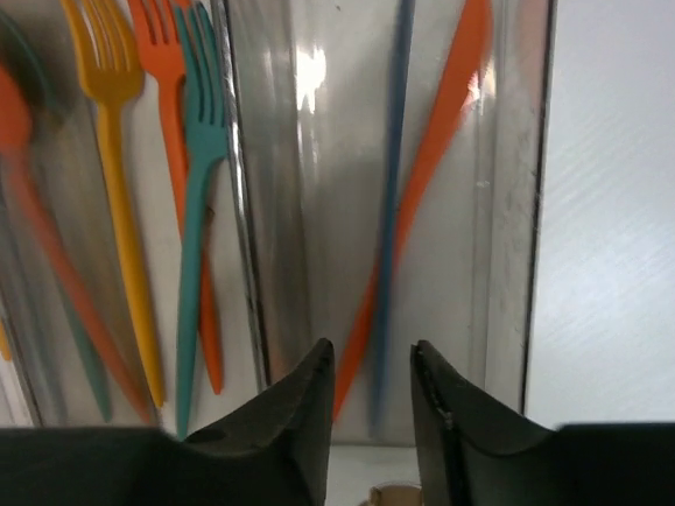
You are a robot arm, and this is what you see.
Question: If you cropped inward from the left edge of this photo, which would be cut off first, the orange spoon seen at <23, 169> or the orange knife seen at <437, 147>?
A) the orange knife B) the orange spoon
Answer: B

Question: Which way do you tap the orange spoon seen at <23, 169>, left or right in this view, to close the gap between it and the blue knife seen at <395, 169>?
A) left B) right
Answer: B

